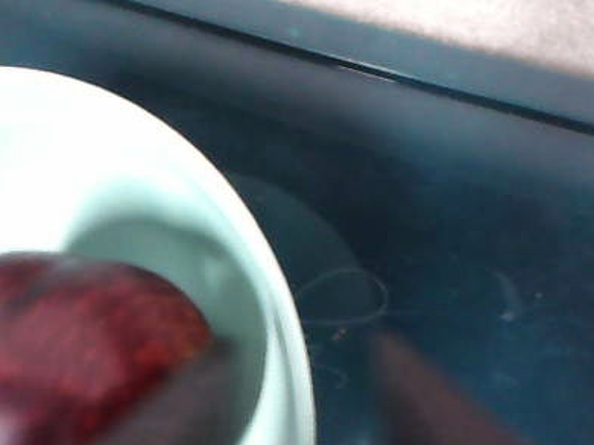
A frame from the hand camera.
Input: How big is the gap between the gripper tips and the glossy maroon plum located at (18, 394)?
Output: Around 4.8cm
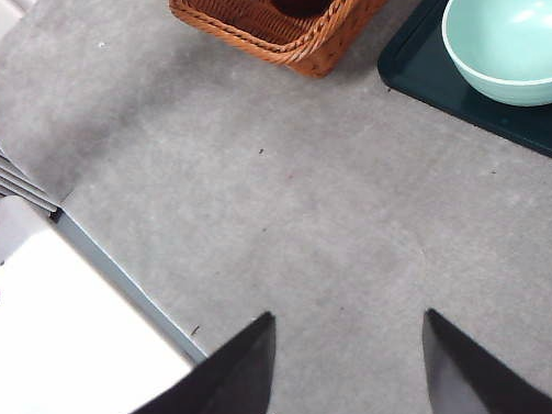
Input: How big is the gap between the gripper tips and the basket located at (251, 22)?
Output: Around 44.7cm
